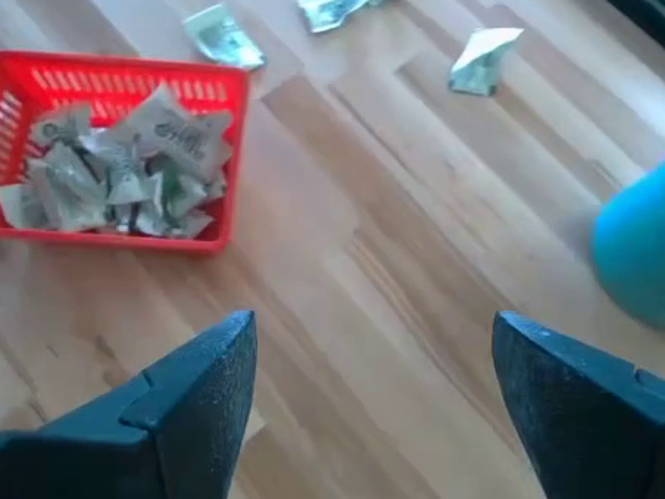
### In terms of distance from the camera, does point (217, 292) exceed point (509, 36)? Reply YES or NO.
NO.

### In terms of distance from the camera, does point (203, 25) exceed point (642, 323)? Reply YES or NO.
YES.

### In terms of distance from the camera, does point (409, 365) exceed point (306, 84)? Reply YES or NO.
NO.

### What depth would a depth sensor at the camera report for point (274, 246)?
About 31.5 centimeters.

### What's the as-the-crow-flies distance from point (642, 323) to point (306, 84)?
About 28.2 centimeters.

